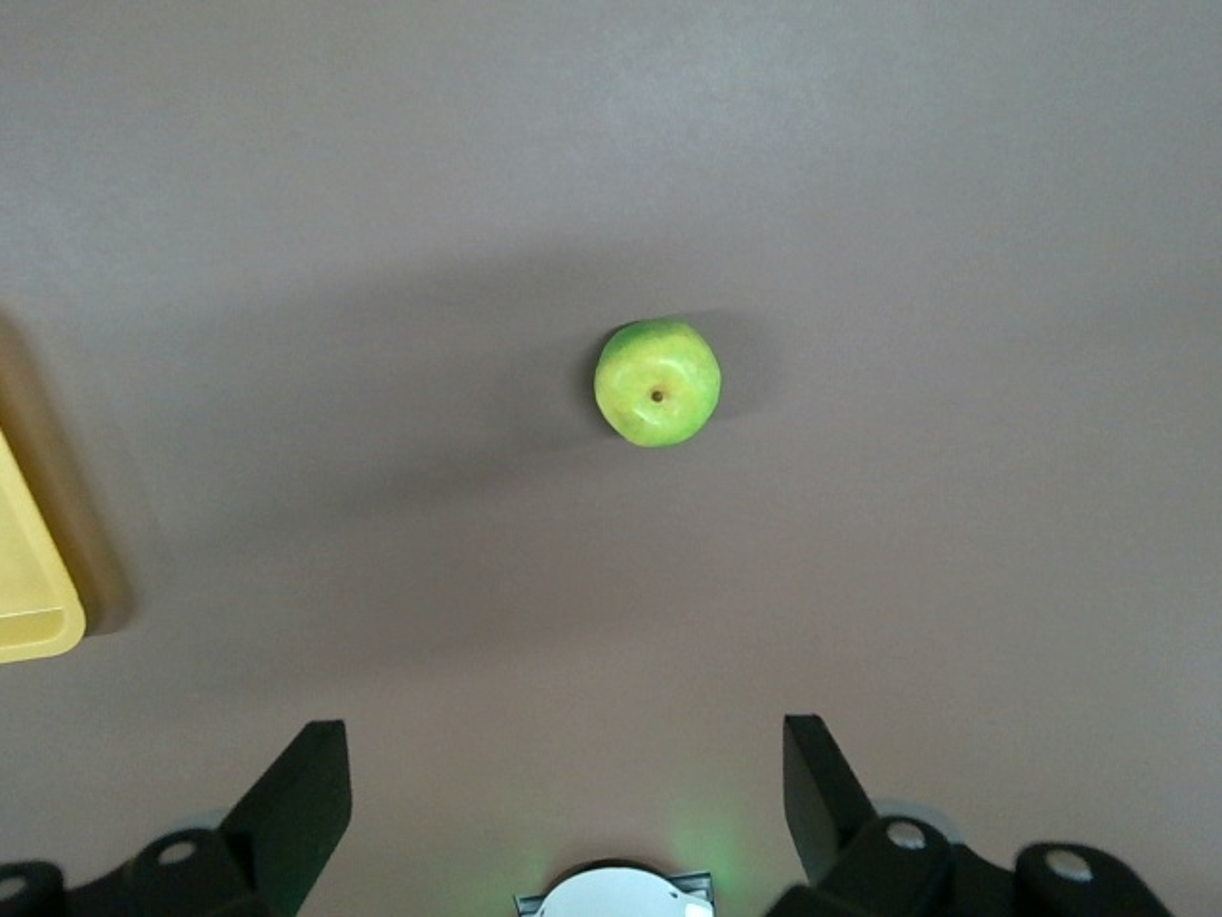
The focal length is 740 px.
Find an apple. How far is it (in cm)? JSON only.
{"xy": [655, 383], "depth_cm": 45.1}
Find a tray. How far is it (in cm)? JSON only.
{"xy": [29, 574], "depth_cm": 55.5}
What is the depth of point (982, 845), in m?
0.687
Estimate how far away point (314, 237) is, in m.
0.475
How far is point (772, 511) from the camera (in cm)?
55.4
